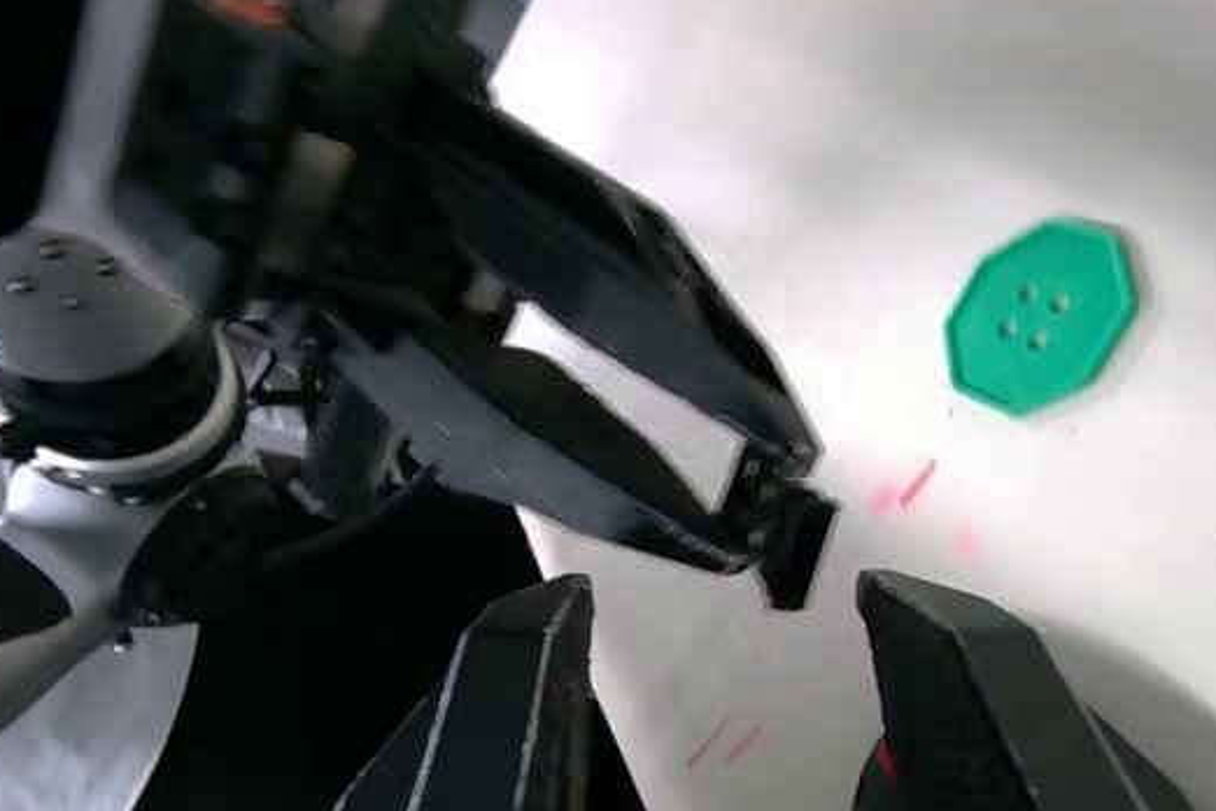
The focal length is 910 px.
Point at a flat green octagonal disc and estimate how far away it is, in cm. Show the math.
Location: (1040, 318)
Edges: (990, 403), (1094, 224)
Apparent size = sqrt((1094 - 990)^2 + (403 - 224)^2) = 207 px
Physical size ≈ 4.5 cm
Distance = focal length * physical size / apparent size = 910 * 4.5 / 207 = 19.8 cm
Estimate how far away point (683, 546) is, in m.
0.108
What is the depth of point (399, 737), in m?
0.071
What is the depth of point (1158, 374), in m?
0.184
